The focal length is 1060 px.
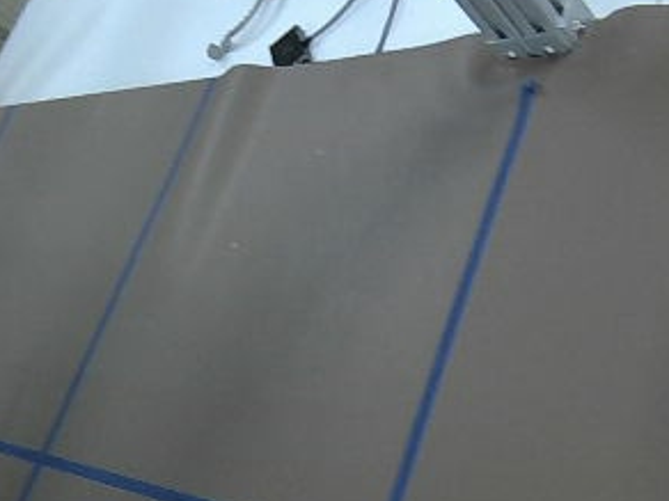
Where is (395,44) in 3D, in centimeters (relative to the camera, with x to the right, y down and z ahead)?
(7.0, -23.3, 120.6)

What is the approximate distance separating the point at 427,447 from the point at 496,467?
0.057m

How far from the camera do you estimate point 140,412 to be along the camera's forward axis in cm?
88.2

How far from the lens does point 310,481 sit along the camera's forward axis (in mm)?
710

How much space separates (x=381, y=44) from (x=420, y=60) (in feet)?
1.237

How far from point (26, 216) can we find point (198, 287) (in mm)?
320

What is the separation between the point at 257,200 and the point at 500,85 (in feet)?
0.808

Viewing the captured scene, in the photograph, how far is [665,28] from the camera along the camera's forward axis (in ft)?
2.379

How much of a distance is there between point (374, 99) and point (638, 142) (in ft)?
0.846

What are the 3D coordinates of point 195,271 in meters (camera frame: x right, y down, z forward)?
(-0.120, 0.018, 0.929)

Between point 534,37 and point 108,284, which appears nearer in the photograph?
point 534,37

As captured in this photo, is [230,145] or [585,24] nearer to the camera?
[585,24]

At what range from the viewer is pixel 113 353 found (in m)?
0.954

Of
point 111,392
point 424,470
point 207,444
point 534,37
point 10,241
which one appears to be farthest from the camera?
point 10,241

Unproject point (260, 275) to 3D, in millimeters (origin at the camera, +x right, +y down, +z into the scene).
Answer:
(-60, 21, 861)

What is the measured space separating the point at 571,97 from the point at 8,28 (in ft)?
4.581

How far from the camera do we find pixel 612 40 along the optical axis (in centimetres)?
75.5

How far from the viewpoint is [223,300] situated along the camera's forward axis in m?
0.879

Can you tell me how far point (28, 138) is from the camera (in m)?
1.247

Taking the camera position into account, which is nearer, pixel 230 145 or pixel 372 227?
pixel 372 227

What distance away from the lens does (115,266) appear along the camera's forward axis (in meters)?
0.979

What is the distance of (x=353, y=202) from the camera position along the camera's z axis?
825 mm

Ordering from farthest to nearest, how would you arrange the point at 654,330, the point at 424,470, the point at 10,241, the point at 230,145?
the point at 10,241
the point at 230,145
the point at 424,470
the point at 654,330
